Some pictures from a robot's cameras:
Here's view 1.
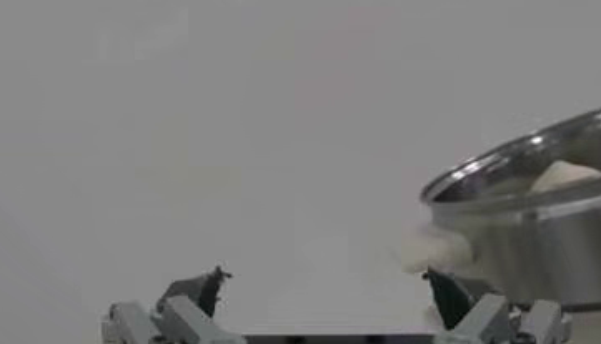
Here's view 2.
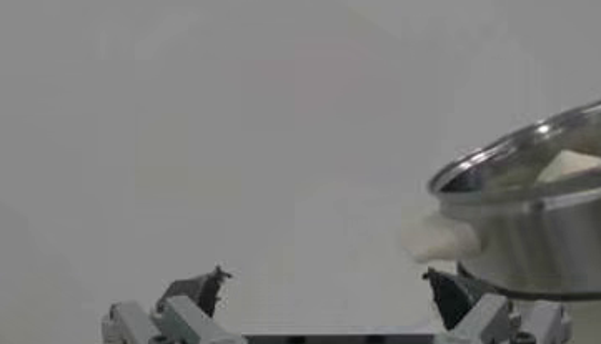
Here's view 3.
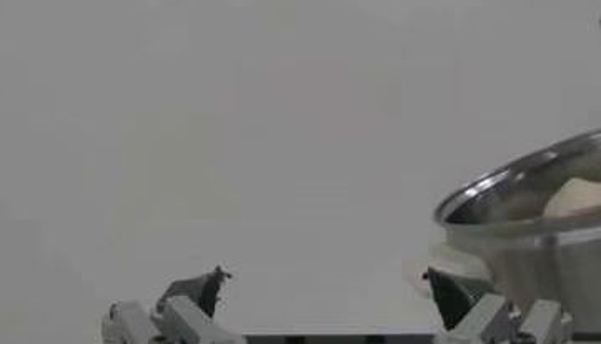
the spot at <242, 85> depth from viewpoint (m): 0.677
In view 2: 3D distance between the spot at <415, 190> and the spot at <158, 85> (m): 0.354
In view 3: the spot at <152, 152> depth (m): 0.664
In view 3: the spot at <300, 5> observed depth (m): 0.684
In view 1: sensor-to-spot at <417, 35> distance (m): 0.712
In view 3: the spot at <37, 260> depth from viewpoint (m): 0.651
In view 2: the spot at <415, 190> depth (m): 0.721
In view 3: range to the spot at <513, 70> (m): 0.719
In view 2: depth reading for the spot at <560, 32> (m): 0.732
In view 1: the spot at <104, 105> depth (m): 0.662
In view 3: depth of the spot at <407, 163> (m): 0.704
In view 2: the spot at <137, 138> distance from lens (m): 0.674
